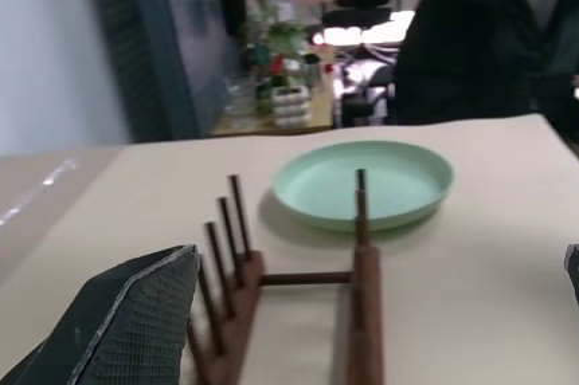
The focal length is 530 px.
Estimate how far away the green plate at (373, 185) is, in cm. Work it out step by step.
Real size ≈ 18.4 cm
Edge pixels: (274, 185), (450, 185)
Size in the image = 450 − 274 = 176 px
Distance = focal length × real size ÷ size in the image = 530 × 18.4 ÷ 176 = 55.4 cm
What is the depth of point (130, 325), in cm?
7.4
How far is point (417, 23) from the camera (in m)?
1.028
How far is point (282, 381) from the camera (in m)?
0.344
